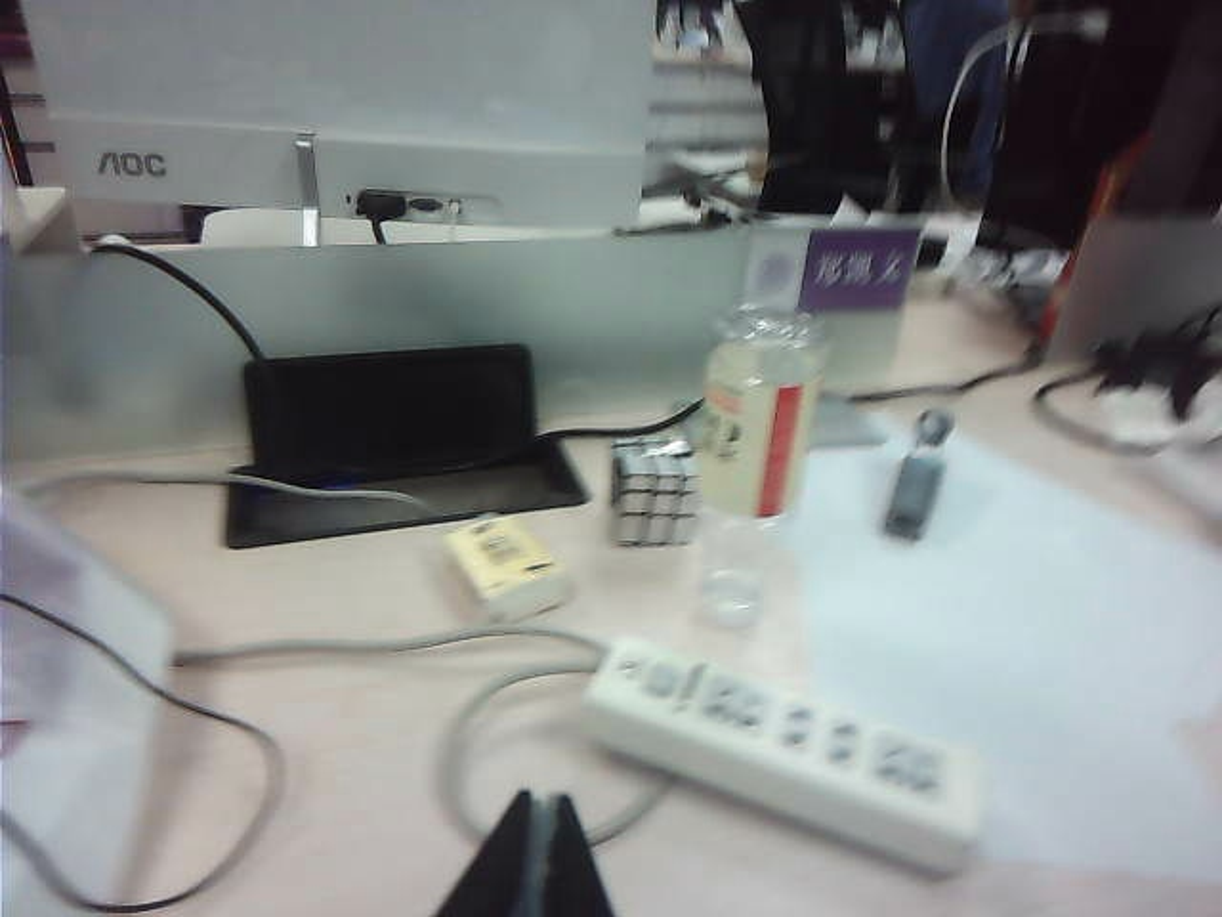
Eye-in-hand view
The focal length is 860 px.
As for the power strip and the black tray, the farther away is the black tray.
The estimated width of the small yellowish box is 2.2 inches.
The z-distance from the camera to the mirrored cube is 24.0 inches.
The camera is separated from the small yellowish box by 21.6 inches.
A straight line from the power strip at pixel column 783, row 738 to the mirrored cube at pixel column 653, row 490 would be 8.8 inches long.
